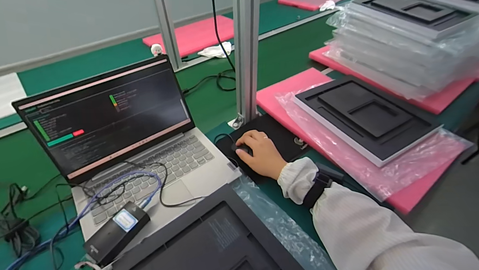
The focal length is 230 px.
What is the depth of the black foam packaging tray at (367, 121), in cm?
60.5
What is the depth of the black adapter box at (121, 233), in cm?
41.9
